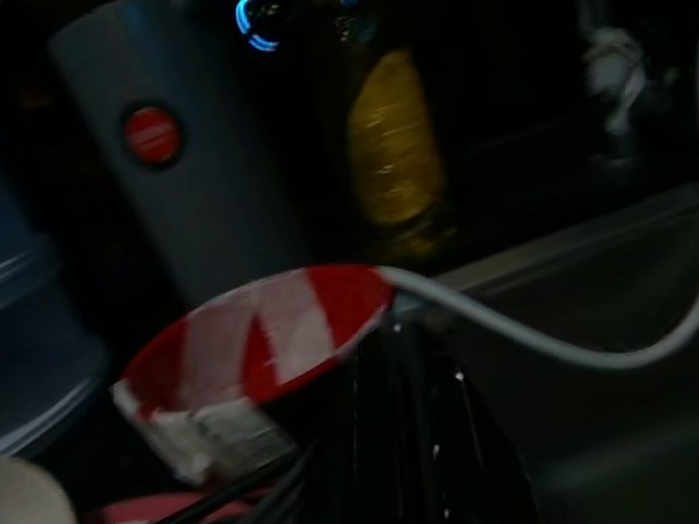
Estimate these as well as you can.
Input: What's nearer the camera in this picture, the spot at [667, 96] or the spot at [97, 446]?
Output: The spot at [97, 446]
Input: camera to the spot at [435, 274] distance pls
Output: Approx. 44.9 centimetres
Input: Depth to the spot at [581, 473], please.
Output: Approx. 45.1 centimetres
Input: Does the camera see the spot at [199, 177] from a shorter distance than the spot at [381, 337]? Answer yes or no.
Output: No
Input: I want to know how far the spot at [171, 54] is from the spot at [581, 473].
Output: Approx. 43.1 centimetres
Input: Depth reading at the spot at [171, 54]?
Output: Approx. 34.7 centimetres
